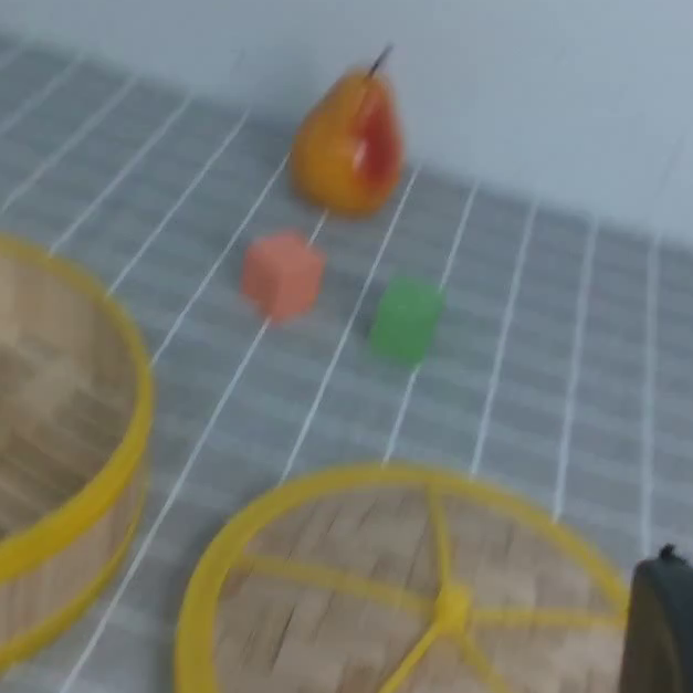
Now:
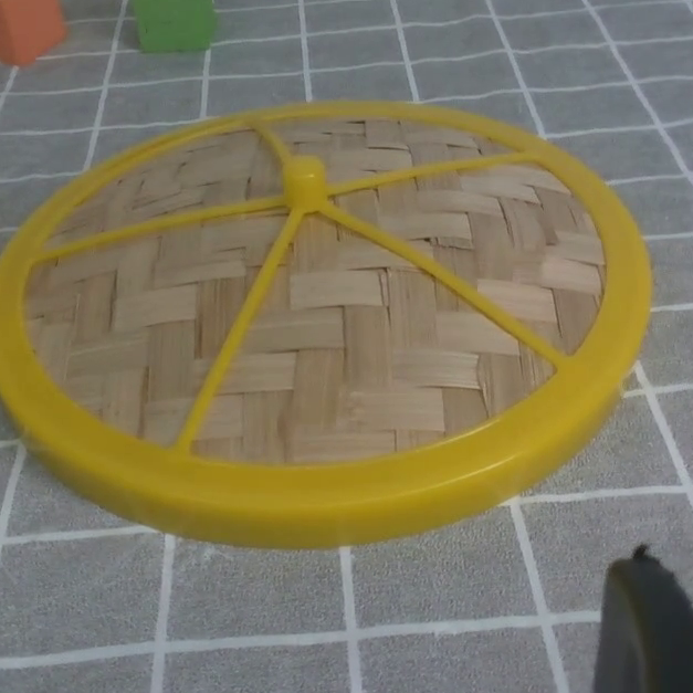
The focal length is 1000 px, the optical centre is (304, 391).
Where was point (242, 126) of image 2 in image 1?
[419, 485]
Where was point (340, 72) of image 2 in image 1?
[508, 444]
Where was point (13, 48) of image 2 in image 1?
[273, 305]
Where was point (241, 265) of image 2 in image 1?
[382, 657]
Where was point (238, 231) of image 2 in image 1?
[390, 620]
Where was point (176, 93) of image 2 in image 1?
[378, 408]
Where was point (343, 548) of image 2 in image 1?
out of view
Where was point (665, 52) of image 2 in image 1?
out of view
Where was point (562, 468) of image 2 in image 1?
out of view
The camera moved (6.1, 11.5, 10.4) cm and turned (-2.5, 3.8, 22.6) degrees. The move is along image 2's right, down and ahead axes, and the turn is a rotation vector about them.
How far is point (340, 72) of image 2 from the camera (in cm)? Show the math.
In image 1: (508, 444)
Lens distortion: small
Corrected for the turn = (508, 444) rotated by (2.5, -3.8, -22.6) degrees = (438, 332)
Shift in y = 332 - 72 = 260 px
Pixels from centre = 332 - 391 = -59 px
Depth = (focal length * move down - pixels from centre * move ahead) / shift = (1000 * 11.5 - (-59) * 10.4) / 260 = (11500 - (-613.6)) / 260 = 12113.6 / 260 = 46.6 cm
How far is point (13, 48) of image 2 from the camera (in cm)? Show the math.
In image 1: (273, 305)
Lens distortion: small
Corrected for the turn = (273, 305) rotated by (2.5, -3.8, -22.6) degrees = (168, 293)
Shift in y = 293 - 48 = 245 px
Pixels from centre = 293 - 391 = -98 px
Depth = (focal length * move down - pixels from centre * move ahead) / shift = (1000 * 11.5 - (-98) * 10.4) / 245 = (11500 - (-1019.2)) / 245 = 12519.2 / 245 = 51.1 cm
